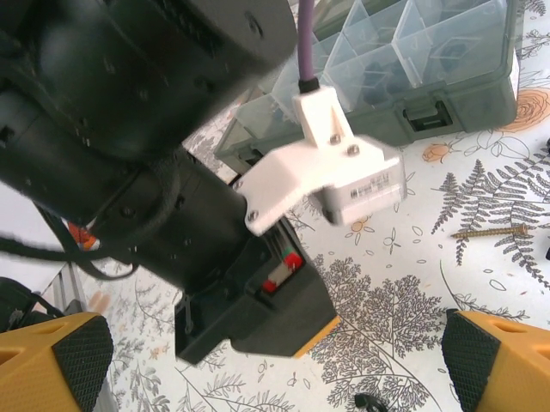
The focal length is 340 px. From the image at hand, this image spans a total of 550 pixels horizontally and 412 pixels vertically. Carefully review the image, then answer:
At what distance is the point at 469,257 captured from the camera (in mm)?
196

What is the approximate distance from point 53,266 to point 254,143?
614 mm

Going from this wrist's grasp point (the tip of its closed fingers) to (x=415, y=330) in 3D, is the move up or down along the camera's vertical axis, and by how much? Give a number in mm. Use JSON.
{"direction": "down", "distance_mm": 38}

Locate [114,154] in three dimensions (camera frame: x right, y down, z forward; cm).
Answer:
(-5.3, -1.6, 11.0)

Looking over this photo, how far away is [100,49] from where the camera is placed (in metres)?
0.082

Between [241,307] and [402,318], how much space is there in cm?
11.3

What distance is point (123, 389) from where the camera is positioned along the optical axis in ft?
1.104

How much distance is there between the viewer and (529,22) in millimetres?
269

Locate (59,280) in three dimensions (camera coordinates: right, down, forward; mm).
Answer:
(-441, 153, 685)

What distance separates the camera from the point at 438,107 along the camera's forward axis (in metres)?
0.228

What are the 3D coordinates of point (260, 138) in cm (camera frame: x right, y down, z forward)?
(-1.5, -6.8, 34.4)

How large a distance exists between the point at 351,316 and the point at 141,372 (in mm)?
235

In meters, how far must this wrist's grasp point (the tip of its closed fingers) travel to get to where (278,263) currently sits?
0.046

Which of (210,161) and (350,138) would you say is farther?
(210,161)

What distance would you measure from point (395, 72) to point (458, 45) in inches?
2.02

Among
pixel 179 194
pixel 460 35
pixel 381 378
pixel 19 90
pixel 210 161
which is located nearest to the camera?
pixel 19 90

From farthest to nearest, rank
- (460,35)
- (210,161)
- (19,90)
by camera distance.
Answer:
(210,161), (460,35), (19,90)

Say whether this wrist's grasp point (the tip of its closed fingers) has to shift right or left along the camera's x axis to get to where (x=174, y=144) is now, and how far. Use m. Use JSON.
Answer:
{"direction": "left", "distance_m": 0.034}

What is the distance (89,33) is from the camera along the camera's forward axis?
0.081 m

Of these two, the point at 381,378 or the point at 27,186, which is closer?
the point at 27,186

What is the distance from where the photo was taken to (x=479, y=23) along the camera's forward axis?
0.232 metres

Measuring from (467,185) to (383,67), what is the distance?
0.427 ft

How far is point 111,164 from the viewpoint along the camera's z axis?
12.3 centimetres

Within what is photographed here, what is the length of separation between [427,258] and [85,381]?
19.2cm

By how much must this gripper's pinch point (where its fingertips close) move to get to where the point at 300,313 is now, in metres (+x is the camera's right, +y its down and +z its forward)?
(0.011, 0.018, 0.068)

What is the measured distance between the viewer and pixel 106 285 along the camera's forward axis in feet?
1.686
